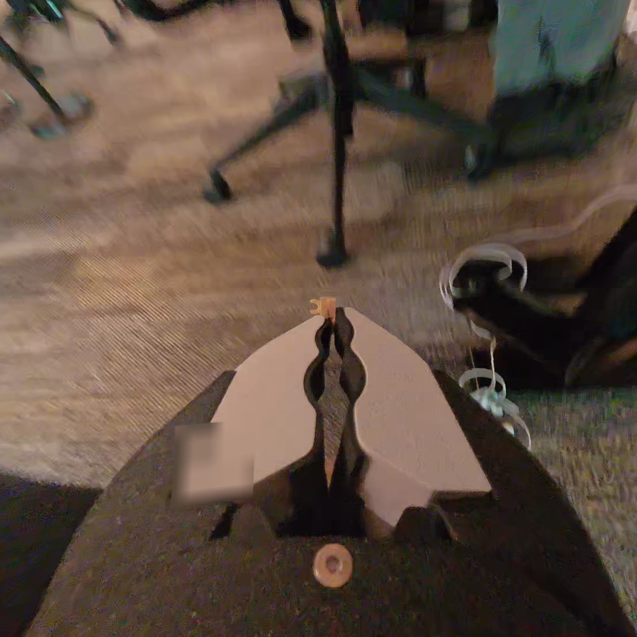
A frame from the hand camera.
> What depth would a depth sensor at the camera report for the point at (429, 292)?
60.2 cm
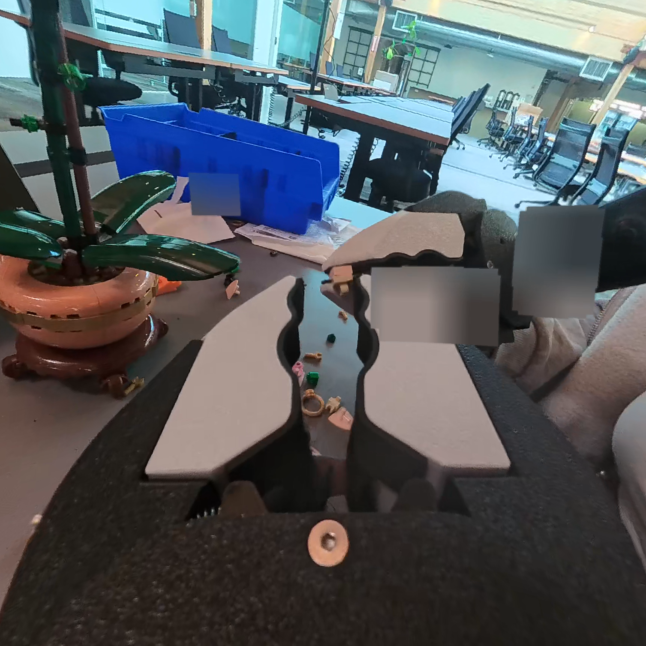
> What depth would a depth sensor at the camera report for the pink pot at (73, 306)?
18.4 cm
